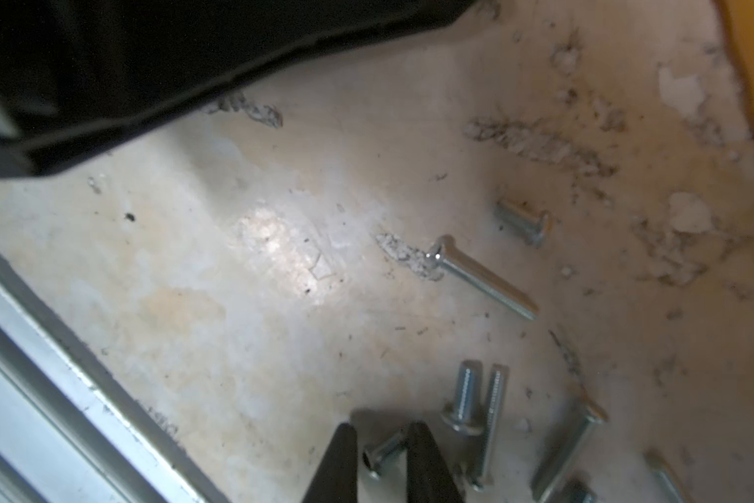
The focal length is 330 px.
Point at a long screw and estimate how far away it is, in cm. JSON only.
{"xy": [478, 474], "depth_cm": 9.8}
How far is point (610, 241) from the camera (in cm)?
8.7
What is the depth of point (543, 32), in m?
0.080
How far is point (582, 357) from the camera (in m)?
0.093
